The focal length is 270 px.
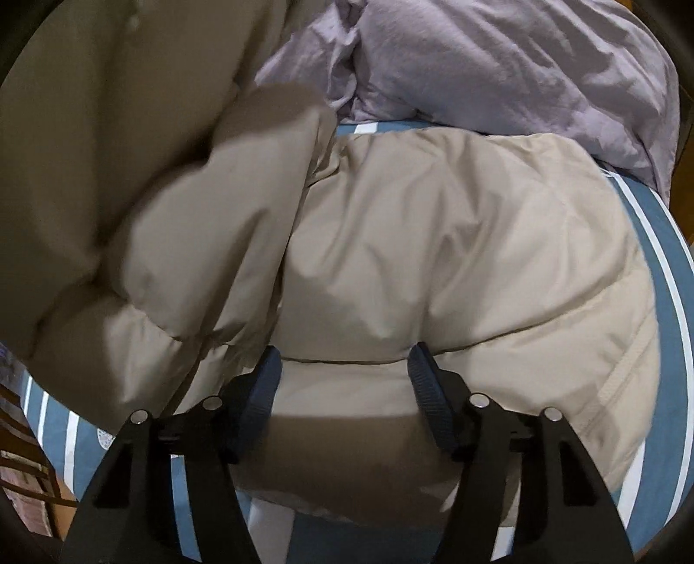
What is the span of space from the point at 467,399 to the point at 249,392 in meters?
0.072

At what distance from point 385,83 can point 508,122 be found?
16.2 centimetres

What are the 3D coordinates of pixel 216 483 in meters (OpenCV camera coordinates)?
(-0.030, 0.047, 0.043)

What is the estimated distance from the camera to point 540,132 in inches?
9.02

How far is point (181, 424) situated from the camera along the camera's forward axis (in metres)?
0.065

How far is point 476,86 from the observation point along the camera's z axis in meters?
0.216

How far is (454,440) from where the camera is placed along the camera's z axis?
62mm

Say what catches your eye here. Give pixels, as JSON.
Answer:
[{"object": "puffy beige jacket", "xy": [434, 242]}]

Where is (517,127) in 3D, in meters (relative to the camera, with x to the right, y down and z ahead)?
(0.211, -0.191, 0.238)

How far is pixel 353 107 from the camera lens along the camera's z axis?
31.1 centimetres

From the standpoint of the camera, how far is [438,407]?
80mm

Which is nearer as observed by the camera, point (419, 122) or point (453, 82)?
point (453, 82)

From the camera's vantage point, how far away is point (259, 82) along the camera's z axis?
262 millimetres

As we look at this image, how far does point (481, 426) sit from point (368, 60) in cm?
37.5

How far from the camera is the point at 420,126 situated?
29.7 cm

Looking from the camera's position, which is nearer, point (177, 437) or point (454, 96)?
point (177, 437)

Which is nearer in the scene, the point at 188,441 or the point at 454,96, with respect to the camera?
the point at 188,441

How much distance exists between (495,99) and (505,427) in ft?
1.074
